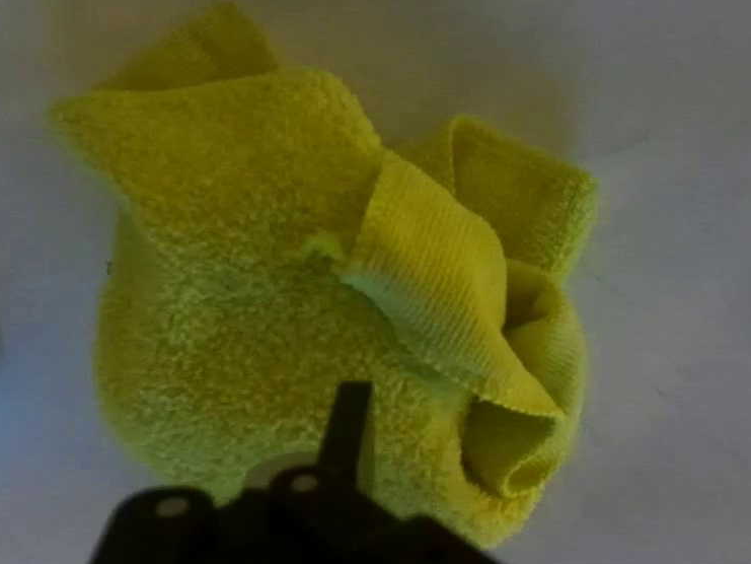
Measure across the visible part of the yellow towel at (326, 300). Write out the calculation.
Real size ≈ 13.4 cm
Edge pixels: (122, 205), (577, 419)
Size in pixels = √((577 - 122)² + (419 - 205)²) = 503 px
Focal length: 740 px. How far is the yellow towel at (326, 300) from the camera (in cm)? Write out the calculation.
Distance = focal length · real size / size in pixels = 740 · 13.4 / 503 = 19.7 cm
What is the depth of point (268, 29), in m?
0.235
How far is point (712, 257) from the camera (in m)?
0.250
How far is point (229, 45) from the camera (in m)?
0.230
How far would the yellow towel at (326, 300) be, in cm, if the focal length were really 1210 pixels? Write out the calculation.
Distance = focal length · real size / size in pixels = 1210 · 13.4 / 503 = 32.2 cm
